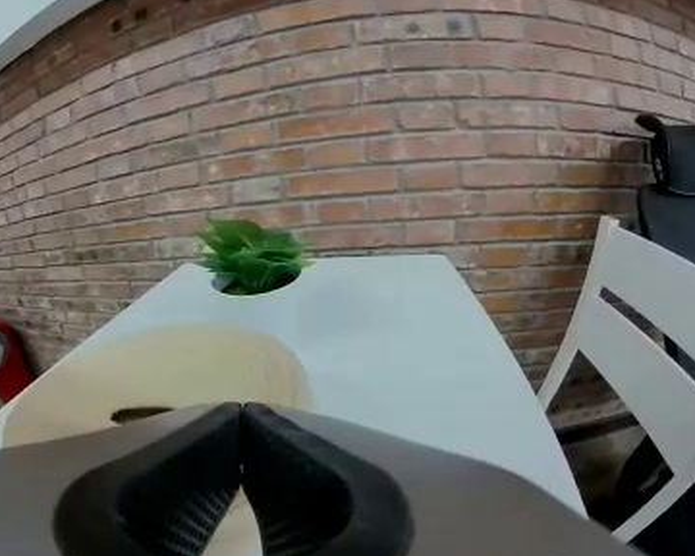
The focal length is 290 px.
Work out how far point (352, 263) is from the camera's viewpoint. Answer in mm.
About 617 mm
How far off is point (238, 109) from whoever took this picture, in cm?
About 53.4 cm
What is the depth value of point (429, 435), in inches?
About 10.1 in
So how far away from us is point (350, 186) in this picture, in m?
About 0.614 m
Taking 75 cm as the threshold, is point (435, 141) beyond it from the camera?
No
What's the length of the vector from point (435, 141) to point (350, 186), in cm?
About 19.6 cm
